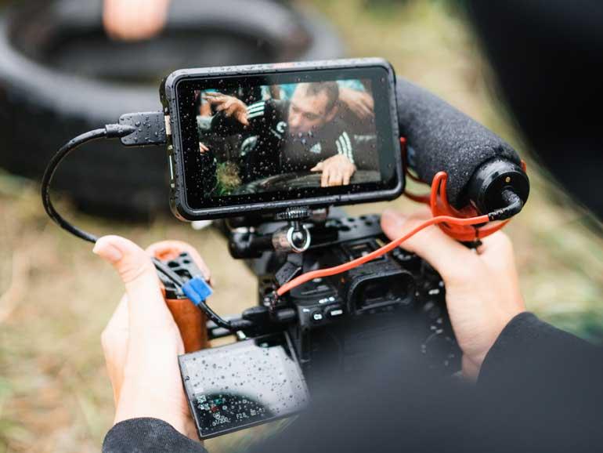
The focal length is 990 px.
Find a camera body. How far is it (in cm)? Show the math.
Position in the image: (315, 322)
Endpoints: (185, 388), (430, 268)
Span in the image = √((430 − 185)² + (388 − 268)²) = 273 px
Physical span ≈ 17.8 cm
Depth = focal length × physical span / span in the image = 990 × 17.8 / 273 = 64.5 cm
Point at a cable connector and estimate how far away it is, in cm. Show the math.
Position in the image: (144, 128)
Endpoints: (120, 125), (164, 128)
Span in the image = √((164 − 120)² + (128 − 125)²) = 44 px
Physical span ≈ 2.8 cm
Depth = focal length × physical span / span in the image = 990 × 2.8 / 44 = 63.0 cm
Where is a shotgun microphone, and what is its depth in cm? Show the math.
Position in the image: (460, 154)
Endpoints: (396, 95), (520, 209)
Span in the image = √((520 − 396)² + (209 − 95)²) = 168 px
Physical span ≈ 10.8 cm
Depth = focal length × physical span / span in the image = 990 × 10.8 / 168 = 63.6 cm
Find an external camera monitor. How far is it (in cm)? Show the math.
Position in the image: (281, 136)
Endpoints: (168, 146), (396, 127)
Span in the image = √((396 − 168)² + (146 − 127)²) = 229 px
Physical span ≈ 14.6 cm
Depth = focal length × physical span / span in the image = 990 × 14.6 / 229 = 63.1 cm
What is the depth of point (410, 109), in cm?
69.1
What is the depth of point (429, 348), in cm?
67.3
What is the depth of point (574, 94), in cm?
43.1
